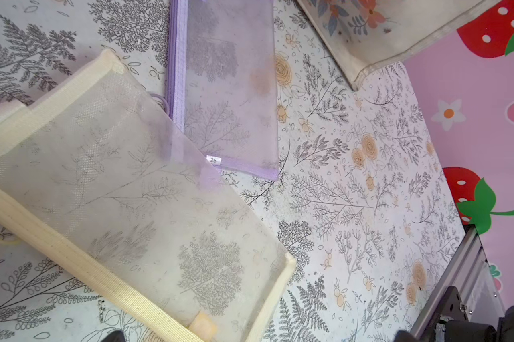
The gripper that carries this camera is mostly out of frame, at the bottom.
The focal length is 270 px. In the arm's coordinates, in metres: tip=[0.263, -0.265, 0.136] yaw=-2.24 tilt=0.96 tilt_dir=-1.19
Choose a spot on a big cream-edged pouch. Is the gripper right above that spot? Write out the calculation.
Big cream-edged pouch: pixel (86, 173)
Spot straight below the gripper: (168, 313)
Error right in the image ≈ -0.060 m
Error up in the image ≈ 0.086 m
Image right, in the arm's axes = (cos(yaw), sin(yaw)) = (cos(-2.24), sin(-2.24)) = (-0.620, -0.784)
Image up, in the arm's axes = (-sin(yaw), cos(yaw)) = (0.784, -0.620)
Move = error right * image right + error up * image up = -0.060 * (-0.620, -0.784) + 0.086 * (0.784, -0.620) = (0.105, -0.006) m
New position = tip + move = (0.263, -0.265) + (0.105, -0.006) = (0.368, -0.271) m
Length of the move = sqrt(0.105^2 + (-0.006)^2) = 0.105 m
Lined up (within 0.02 m)? 0.105 >= 0.02, so no
